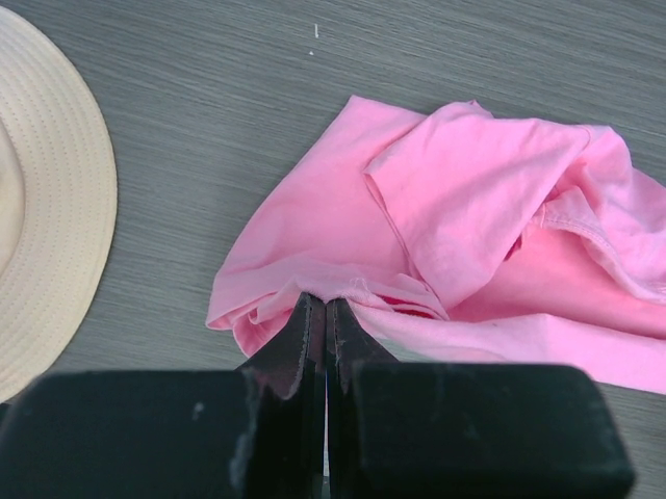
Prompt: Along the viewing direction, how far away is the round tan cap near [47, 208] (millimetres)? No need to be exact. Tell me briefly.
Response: The round tan cap near [47, 208] sits about 288 mm away.

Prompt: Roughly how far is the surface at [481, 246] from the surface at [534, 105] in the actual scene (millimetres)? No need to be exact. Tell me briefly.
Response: approx 133 mm

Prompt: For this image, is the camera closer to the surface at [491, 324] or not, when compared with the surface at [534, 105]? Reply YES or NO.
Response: YES

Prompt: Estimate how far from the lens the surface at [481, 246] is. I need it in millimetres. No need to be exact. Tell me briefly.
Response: The surface at [481, 246] sits about 281 mm away.

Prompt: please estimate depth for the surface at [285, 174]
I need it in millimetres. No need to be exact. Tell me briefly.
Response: 311 mm from the camera.

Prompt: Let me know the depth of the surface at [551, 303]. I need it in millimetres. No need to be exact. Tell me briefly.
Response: Somewhere near 308 mm.

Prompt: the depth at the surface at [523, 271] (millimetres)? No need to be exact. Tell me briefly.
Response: Estimated at 306 mm.

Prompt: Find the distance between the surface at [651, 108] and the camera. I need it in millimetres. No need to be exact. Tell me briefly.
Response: The surface at [651, 108] sits about 327 mm away.

